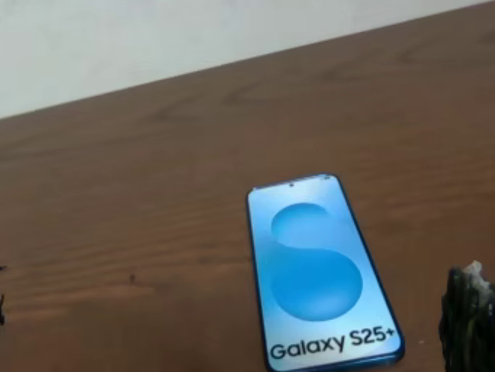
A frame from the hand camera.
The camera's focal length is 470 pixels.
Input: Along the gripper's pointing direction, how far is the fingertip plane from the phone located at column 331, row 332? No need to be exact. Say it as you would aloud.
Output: Four inches
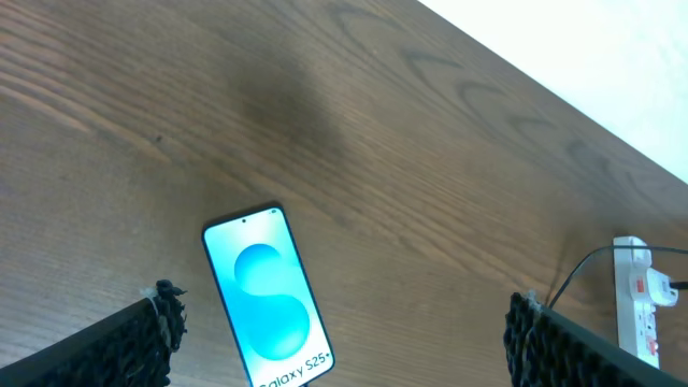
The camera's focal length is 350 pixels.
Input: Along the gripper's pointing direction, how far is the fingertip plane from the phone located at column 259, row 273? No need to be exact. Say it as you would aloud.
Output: Seven inches
